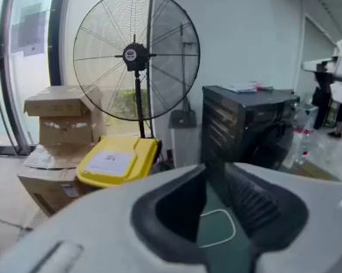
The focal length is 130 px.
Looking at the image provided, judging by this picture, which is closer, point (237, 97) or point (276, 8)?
point (237, 97)

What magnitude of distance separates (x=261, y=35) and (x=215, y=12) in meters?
0.72

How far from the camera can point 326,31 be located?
0.95 meters

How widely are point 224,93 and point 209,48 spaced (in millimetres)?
654

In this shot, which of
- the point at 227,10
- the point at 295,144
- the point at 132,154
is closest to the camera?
the point at 132,154

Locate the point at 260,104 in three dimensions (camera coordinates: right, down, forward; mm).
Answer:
(420, -137, 514)

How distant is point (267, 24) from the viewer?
0.92m

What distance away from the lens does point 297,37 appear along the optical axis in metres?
1.08

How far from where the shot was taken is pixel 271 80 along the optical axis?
1.41 metres

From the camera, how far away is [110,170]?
60.4 cm

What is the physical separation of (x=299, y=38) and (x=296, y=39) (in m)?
0.16

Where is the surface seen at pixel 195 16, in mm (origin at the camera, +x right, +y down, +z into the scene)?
(150, -1024, 818)

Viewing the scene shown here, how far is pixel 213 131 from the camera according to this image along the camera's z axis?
81.0cm

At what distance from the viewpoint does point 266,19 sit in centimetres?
88.4

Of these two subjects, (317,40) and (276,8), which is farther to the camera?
(317,40)

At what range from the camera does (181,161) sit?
48.12 inches

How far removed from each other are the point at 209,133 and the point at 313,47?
3.29 meters

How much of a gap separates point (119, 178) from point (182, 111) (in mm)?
710

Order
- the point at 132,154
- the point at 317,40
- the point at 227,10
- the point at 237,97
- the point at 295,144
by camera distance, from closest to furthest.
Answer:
1. the point at 237,97
2. the point at 132,154
3. the point at 227,10
4. the point at 295,144
5. the point at 317,40

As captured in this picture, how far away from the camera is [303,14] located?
0.81 meters

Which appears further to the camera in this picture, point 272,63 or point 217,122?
point 272,63

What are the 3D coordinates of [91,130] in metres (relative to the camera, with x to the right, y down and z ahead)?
(-0.575, -0.020, 0.964)

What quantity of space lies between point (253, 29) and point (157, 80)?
1265 millimetres
